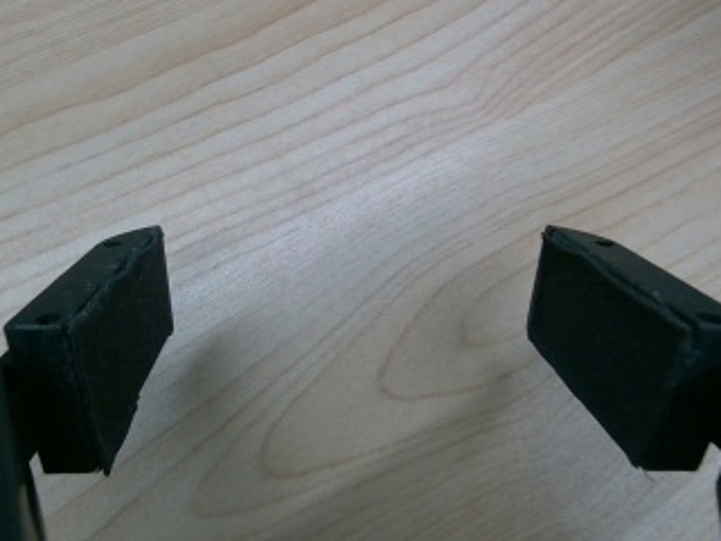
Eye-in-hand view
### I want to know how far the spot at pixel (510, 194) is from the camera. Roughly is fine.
It's 13 cm away.

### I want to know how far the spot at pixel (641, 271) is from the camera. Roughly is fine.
It's 8 cm away.

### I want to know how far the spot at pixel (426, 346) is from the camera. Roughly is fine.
It's 12 cm away.

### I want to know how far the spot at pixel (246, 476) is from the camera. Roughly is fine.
It's 10 cm away.

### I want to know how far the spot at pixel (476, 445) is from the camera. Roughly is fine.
It's 11 cm away.

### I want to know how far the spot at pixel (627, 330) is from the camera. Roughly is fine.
It's 8 cm away.

